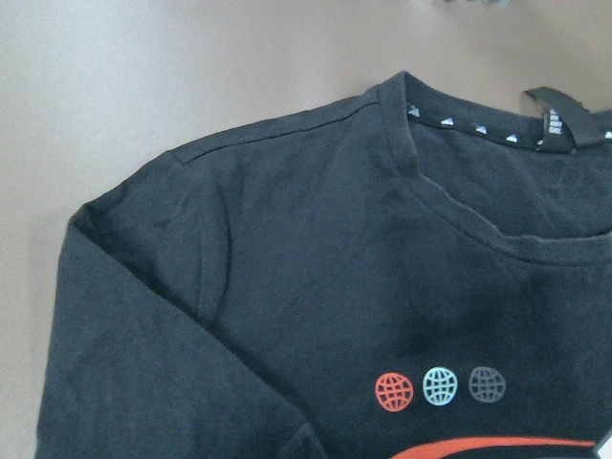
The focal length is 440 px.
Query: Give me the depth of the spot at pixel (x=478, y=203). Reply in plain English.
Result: In this image, the depth of the spot at pixel (x=478, y=203) is roughly 24.9 centimeters.
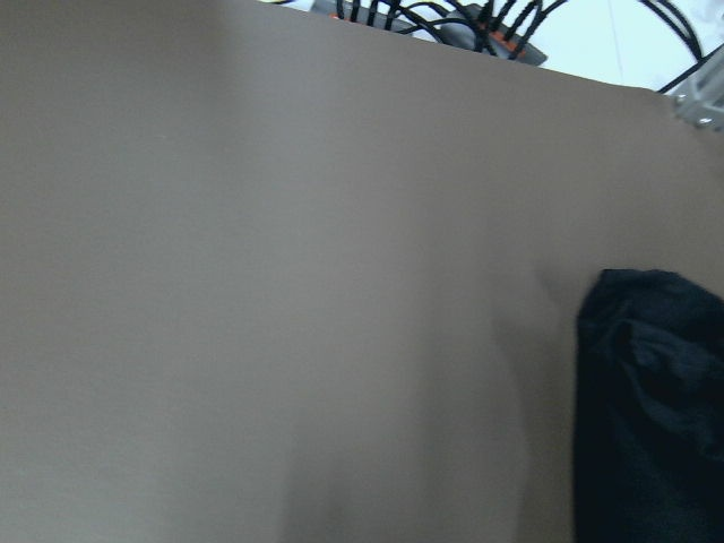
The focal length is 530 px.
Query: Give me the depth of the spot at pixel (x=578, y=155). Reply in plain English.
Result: In this image, the depth of the spot at pixel (x=578, y=155) is roughly 41.3 centimeters.
